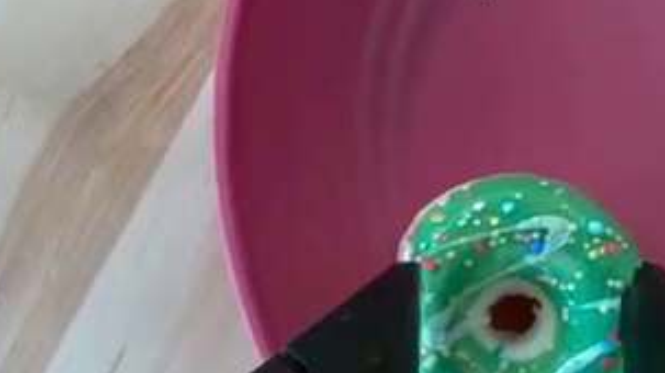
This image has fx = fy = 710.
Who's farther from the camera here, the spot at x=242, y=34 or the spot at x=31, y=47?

The spot at x=31, y=47 is the farther one.

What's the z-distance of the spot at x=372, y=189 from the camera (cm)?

Roughly 13.2 centimetres from the viewpoint.

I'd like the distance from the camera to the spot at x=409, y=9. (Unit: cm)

The spot at x=409, y=9 sits about 13.4 centimetres away.

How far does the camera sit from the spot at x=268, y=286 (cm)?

It's 11.9 centimetres away.

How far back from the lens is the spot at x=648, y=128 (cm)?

I'd say 12.7 centimetres.

